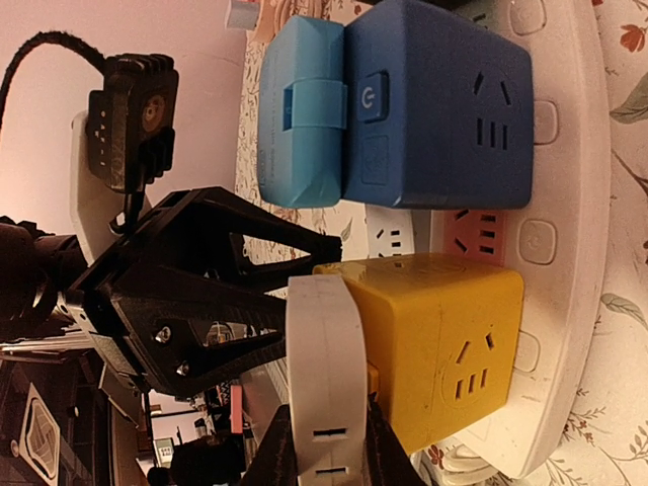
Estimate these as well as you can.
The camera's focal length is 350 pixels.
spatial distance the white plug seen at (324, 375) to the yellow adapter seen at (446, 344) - 0.05 m
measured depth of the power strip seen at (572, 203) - 0.09 m
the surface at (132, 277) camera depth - 0.12 m
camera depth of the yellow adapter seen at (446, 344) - 0.10 m
